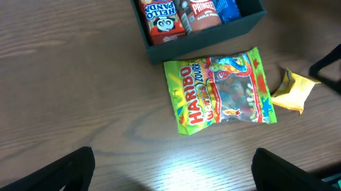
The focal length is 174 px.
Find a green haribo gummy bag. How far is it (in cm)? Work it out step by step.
Position in the image: (221, 90)
Opposite edges: (171, 100), (267, 84)
Apparent span = √((267 - 171)² + (100 - 84)²) = 97 px
Actual span ≈ 17.6 cm
Depth = focal length · actual span / apparent span = 174 · 17.6 / 97 = 31.6 cm
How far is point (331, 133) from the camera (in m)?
0.322
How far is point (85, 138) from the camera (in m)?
0.326
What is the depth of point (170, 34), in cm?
29.7
